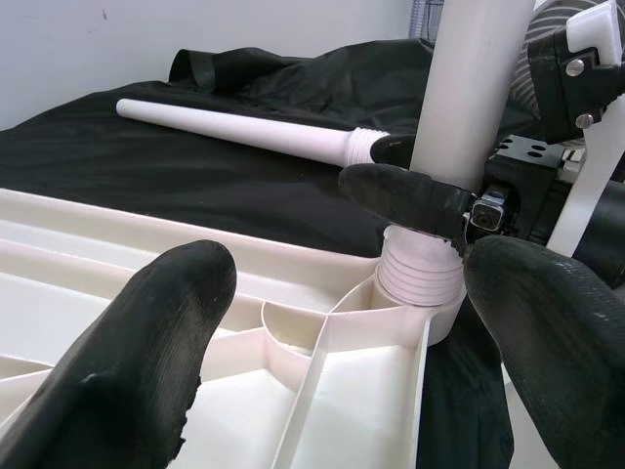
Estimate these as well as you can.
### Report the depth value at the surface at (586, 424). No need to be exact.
~62 millimetres

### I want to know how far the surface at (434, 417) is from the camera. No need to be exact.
~204 millimetres

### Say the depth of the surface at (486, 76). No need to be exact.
~164 millimetres

